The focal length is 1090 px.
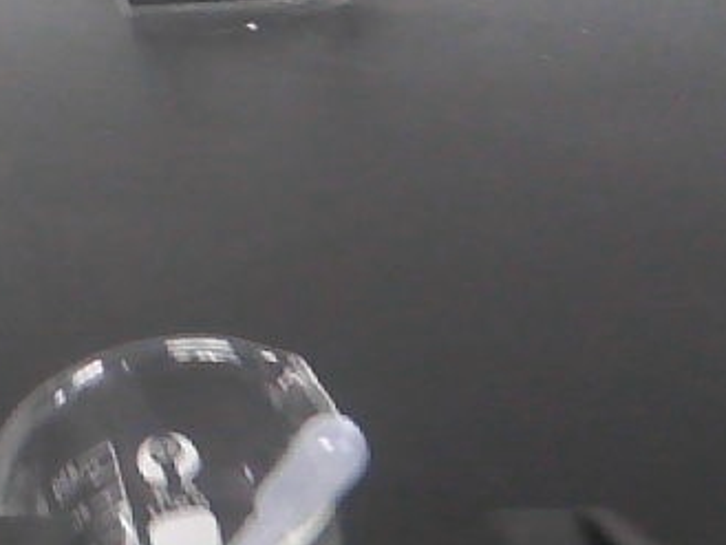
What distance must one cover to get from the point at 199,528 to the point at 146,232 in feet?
0.68

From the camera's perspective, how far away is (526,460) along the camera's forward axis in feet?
1.10

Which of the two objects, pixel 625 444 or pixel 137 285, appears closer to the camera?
pixel 625 444

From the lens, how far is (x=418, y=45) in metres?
0.59

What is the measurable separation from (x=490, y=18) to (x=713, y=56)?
12.1 centimetres

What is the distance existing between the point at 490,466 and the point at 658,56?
0.30 meters

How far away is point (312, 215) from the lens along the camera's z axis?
1.514 ft

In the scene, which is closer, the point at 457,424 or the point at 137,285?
the point at 457,424

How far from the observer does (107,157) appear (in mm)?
513

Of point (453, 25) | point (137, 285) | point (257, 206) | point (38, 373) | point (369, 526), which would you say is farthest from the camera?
point (453, 25)

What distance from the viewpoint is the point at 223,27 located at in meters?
0.63

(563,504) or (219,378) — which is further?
(563,504)

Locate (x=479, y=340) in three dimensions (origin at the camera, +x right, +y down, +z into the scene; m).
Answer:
(0.041, 0.024, 0.386)

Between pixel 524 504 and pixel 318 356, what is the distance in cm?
9.7

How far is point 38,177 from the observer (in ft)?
1.65

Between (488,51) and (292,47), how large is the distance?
0.11m

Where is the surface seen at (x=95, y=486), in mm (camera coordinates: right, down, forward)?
(-62, 50, 248)

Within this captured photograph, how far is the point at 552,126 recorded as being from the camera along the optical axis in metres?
0.51

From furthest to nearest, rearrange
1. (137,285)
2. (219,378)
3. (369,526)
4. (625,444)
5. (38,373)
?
(137,285) → (38,373) → (625,444) → (369,526) → (219,378)

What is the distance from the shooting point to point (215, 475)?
263mm

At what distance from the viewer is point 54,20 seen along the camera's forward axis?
2.158 feet

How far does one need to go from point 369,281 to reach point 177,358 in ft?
0.59

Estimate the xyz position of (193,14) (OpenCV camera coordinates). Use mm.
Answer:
(-102, -154, 649)
